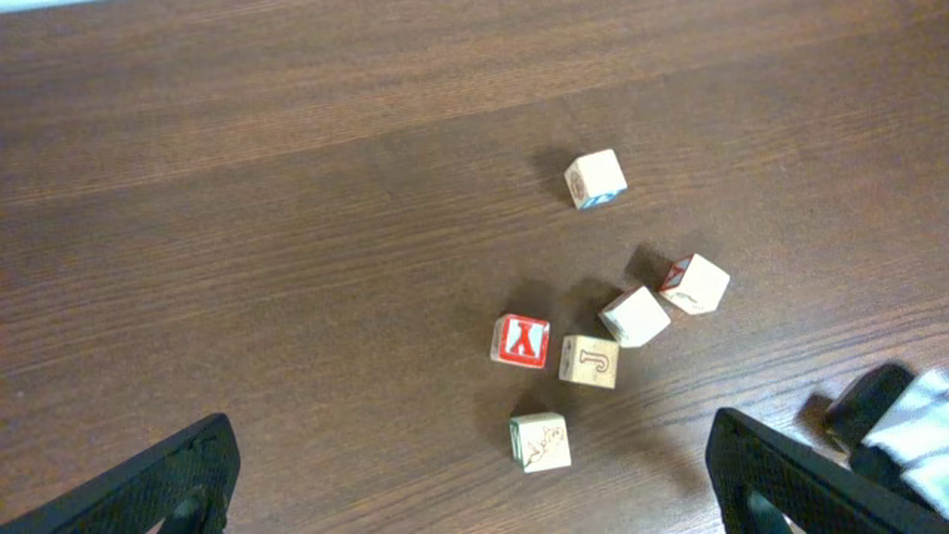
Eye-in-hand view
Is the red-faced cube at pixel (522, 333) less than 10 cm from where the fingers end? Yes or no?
No
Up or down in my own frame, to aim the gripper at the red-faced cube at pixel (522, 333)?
Down
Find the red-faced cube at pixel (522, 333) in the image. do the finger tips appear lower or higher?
Lower
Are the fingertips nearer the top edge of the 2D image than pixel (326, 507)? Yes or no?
Yes
